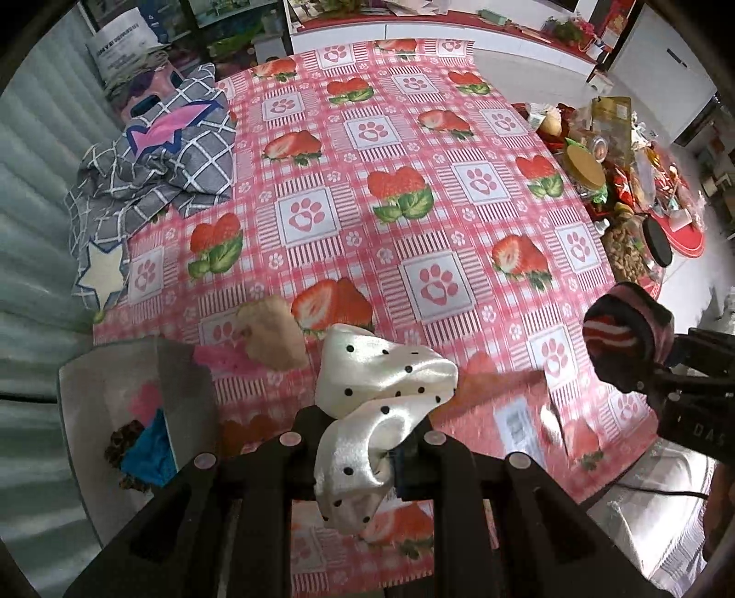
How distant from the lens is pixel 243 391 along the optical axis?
0.276m

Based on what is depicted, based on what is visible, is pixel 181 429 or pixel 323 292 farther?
pixel 323 292

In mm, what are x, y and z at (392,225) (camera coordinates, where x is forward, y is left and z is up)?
(317, -36, 101)

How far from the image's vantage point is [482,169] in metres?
0.339

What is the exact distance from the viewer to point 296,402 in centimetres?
27.4

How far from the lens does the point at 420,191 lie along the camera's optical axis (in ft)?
1.075

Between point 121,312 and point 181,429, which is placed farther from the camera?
point 121,312

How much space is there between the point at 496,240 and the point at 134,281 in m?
0.492

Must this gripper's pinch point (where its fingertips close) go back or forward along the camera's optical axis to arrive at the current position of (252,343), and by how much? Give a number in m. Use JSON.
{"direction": "forward", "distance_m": 0.119}

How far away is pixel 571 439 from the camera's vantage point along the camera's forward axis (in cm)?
25.7

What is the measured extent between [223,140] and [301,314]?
11.03 inches

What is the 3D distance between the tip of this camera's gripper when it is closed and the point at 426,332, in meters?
0.175

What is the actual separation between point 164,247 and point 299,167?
0.218m

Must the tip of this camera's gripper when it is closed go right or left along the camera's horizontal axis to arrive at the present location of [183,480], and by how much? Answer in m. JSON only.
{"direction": "left", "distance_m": 0.048}

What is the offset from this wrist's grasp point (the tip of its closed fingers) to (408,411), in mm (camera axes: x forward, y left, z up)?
(-46, -15, 4)

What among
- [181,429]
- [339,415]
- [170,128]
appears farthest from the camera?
[170,128]

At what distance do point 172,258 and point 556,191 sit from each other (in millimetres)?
567

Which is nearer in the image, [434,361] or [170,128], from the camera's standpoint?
[434,361]

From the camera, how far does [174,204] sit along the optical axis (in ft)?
1.068

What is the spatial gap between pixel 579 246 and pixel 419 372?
389 millimetres

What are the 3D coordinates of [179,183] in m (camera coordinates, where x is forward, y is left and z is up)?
(0.297, 0.247, 0.175)

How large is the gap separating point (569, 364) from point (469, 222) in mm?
221

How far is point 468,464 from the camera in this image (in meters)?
0.067

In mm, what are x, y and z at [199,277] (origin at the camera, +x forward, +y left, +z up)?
(304, 198, 43)

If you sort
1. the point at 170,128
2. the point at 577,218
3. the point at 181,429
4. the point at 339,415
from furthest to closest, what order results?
1. the point at 577,218
2. the point at 170,128
3. the point at 181,429
4. the point at 339,415

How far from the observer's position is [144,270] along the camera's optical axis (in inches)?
12.13

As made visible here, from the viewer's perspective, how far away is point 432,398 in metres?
0.090
